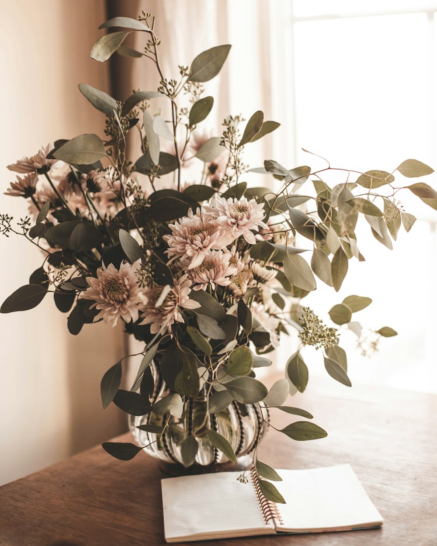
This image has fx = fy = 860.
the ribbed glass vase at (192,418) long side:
0.7 ft.
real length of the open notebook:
1.0 ft.
